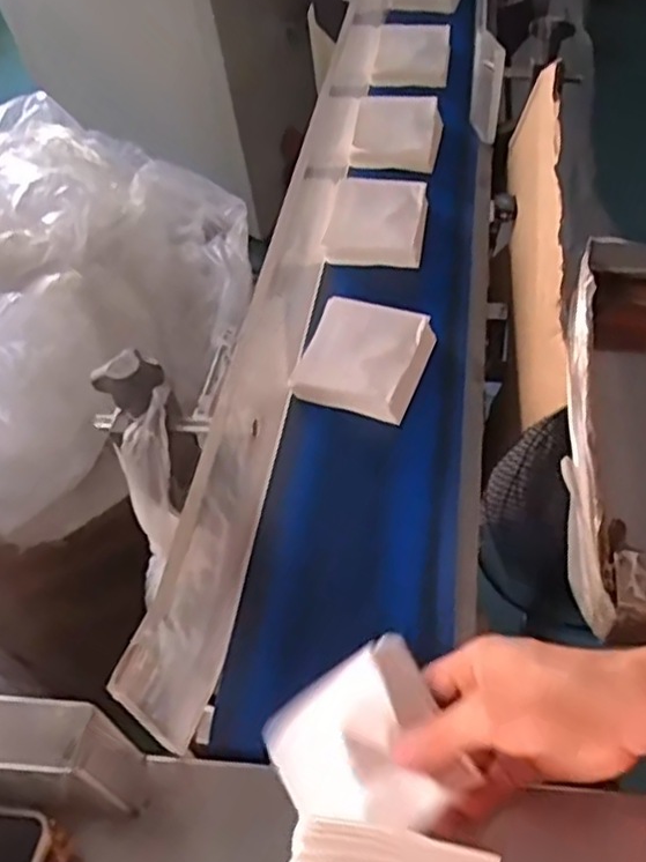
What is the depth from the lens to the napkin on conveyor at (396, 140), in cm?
85.1
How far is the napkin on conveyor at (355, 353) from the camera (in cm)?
63.3
